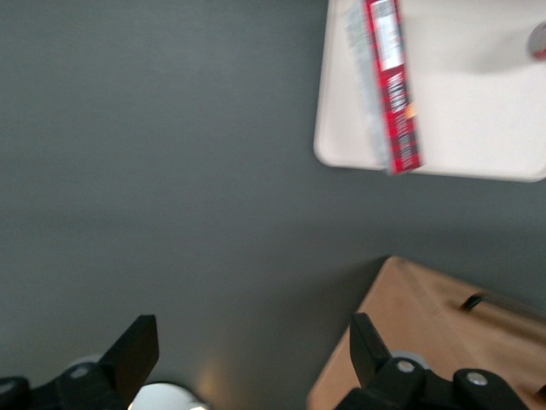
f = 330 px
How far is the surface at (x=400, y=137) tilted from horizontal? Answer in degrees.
About 3°

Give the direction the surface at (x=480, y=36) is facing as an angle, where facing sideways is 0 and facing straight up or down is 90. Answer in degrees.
About 90°

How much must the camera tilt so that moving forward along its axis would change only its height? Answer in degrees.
About 19°

